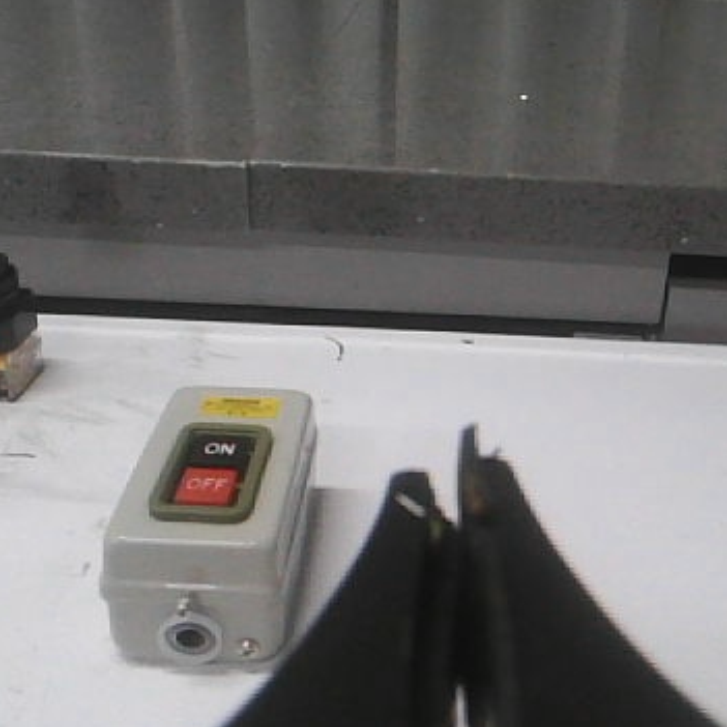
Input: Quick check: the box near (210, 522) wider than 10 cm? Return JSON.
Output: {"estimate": false}
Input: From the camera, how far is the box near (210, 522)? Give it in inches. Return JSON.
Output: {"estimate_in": 12.8}
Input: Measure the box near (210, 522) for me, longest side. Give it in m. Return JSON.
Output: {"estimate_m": 0.105}
